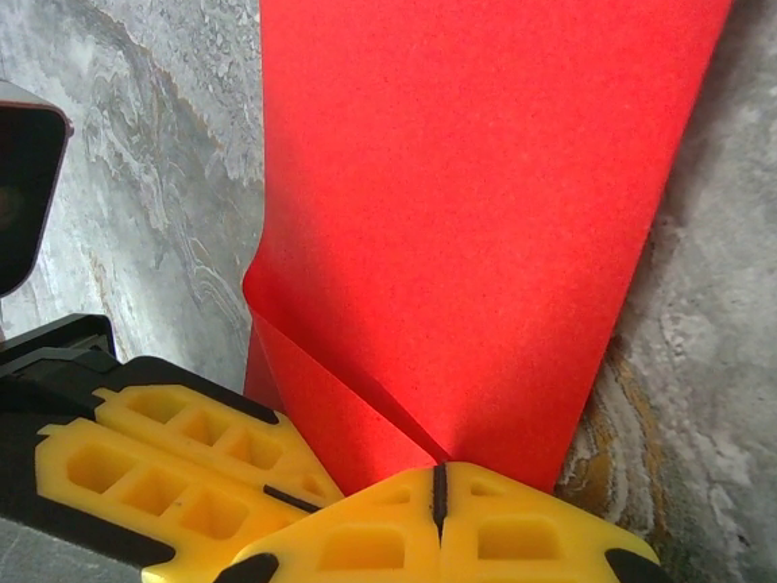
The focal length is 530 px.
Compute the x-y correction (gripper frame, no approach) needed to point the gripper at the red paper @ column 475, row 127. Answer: 0.6 centimetres to the right, 6.0 centimetres up
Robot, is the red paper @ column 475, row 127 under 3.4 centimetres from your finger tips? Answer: no
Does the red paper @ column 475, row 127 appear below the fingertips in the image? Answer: no
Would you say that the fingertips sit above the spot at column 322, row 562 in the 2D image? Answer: yes
